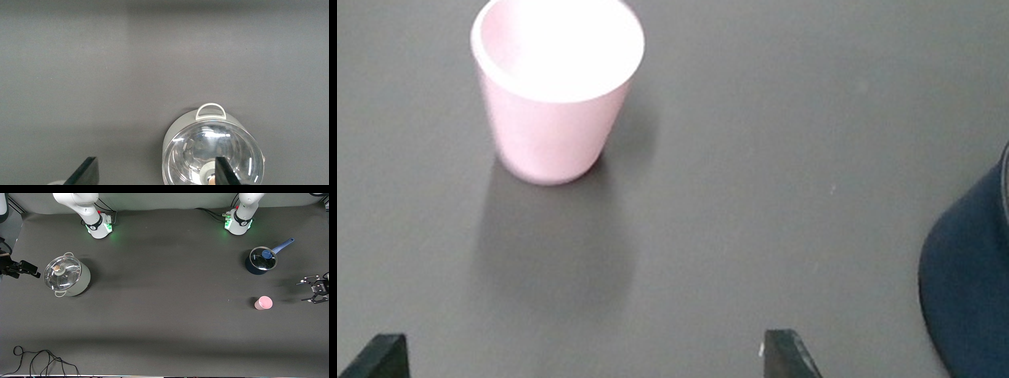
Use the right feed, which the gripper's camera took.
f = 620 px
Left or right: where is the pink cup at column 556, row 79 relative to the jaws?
left
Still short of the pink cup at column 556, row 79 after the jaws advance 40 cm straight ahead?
nope
